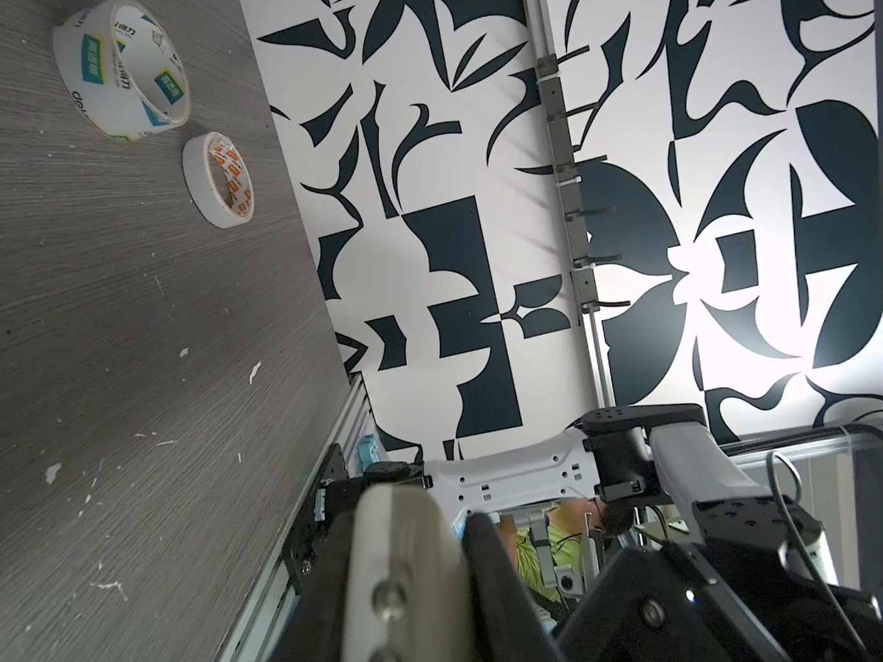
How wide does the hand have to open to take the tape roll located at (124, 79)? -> Roughly 9 centimeters
